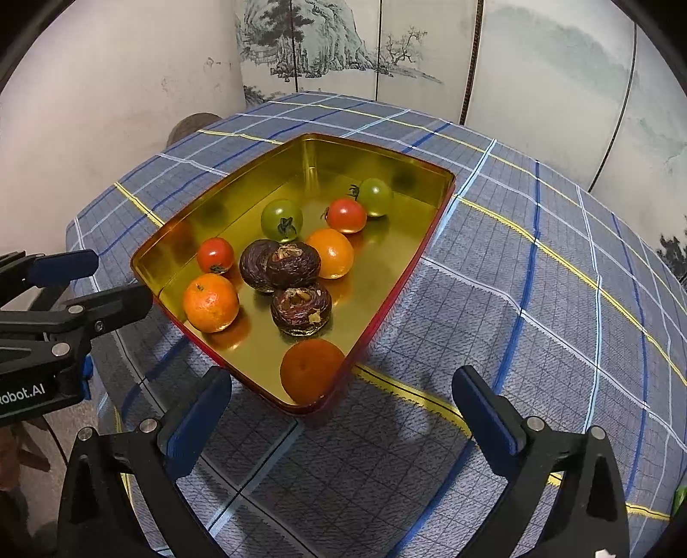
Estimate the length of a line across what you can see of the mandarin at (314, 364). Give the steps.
True span ≈ 3.6 cm
Edges: (287, 394), (333, 344)
Span in pixels = √((333 − 287)² + (394 − 344)²) = 68 px
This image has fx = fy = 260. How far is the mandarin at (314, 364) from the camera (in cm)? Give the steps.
Distance = focal length × true span / span in pixels = 260 × 3.6 / 68 = 13.8 cm
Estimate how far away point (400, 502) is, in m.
0.104
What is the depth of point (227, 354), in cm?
16.4
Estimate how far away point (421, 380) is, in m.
0.150
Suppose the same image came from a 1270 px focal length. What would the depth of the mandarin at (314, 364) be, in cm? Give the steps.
Distance = focal length × true span / span in pixels = 1270 × 3.6 / 68 = 67.2 cm
